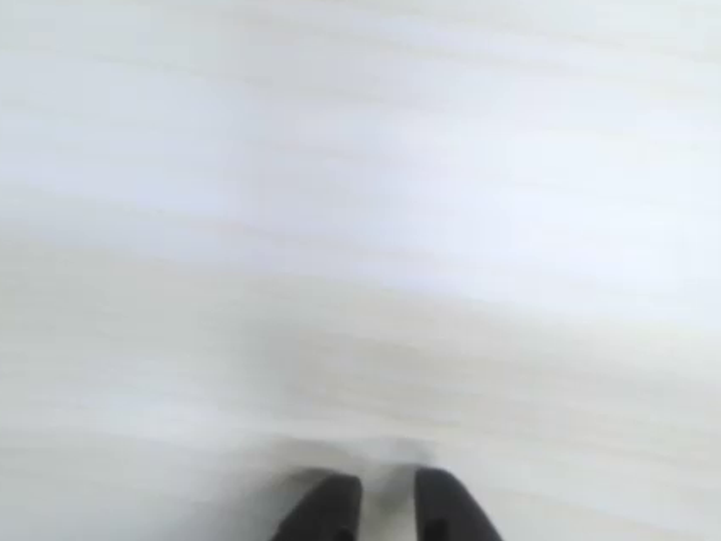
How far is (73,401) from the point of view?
0.11 m

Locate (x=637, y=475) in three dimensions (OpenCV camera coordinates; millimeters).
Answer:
(58, 43, 126)

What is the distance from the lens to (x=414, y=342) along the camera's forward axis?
0.12 m

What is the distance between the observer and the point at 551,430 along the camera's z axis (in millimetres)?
125

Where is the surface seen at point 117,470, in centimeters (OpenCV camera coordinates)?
(-5.0, 4.1, 11.5)

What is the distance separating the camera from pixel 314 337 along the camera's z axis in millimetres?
120

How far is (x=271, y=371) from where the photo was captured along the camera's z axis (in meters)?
0.12

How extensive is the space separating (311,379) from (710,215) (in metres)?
0.09

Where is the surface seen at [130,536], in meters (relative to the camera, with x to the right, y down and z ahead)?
(-0.048, 0.055, 0.115)

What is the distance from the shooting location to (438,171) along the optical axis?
0.416 feet

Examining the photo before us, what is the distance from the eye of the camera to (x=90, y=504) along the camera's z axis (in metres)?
0.11

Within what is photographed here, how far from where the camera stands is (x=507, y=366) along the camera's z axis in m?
0.12

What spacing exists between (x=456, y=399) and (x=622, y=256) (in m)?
0.05

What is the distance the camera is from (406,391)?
0.400 ft

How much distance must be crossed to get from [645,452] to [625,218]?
4.9 cm

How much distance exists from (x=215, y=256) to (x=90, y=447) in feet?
0.15

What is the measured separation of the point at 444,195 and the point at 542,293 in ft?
0.10

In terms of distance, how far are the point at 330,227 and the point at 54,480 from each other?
0.254 ft
